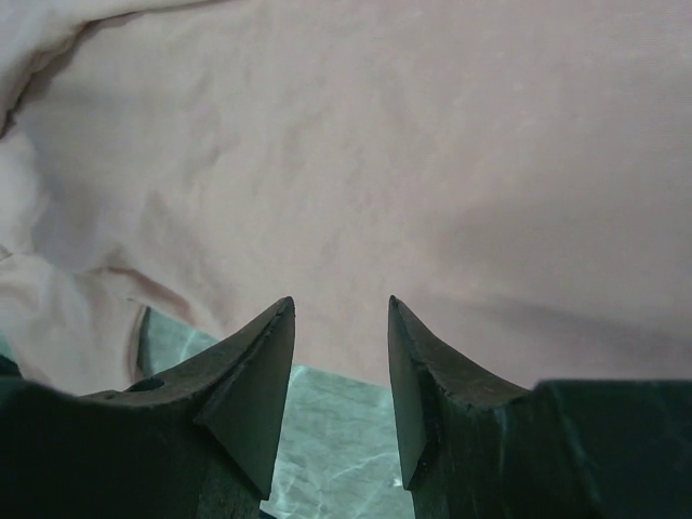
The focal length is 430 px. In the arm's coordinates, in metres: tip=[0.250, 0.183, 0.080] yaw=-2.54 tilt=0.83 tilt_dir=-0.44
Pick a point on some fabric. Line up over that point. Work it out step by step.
Fabric: at (479, 161)
Where the gripper would land: (414, 272)
Offset right in the picture ~ 0.029 m
Offset up in the picture ~ 0.053 m
Picture right, in the arm's axes = (cos(yaw), sin(yaw)) = (cos(-2.54), sin(-2.54)) = (-0.824, -0.566)
Picture up, in the arm's axes = (-sin(yaw), cos(yaw)) = (0.566, -0.824)
Move = offset right * picture right + offset up * picture up = 0.029 * (-0.824, -0.566) + 0.053 * (0.566, -0.824) = (0.006, -0.060) m
New position = tip + move = (0.250, 0.183) + (0.006, -0.060) = (0.256, 0.123) m
Distance to move = sqrt(0.006**2 + (-0.060)**2) = 0.060 m
Already lined up (within 0.02 m)? 0.060 >= 0.02, so no
